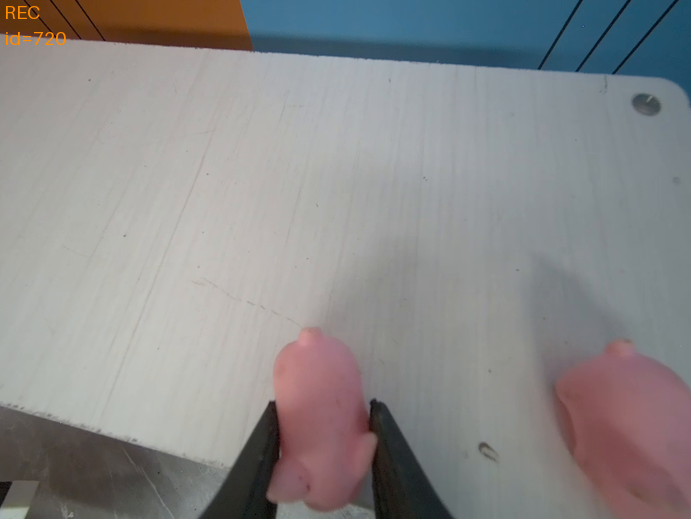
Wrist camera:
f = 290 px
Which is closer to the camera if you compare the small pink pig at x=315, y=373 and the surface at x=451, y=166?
The small pink pig at x=315, y=373
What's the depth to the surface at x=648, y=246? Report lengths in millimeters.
128 mm
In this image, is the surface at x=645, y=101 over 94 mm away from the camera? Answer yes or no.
Yes
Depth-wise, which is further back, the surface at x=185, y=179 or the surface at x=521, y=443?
The surface at x=185, y=179
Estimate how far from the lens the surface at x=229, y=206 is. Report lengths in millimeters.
137 mm
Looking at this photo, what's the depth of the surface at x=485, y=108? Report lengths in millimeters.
155 mm
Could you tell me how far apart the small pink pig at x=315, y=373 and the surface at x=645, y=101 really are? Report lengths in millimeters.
202 mm
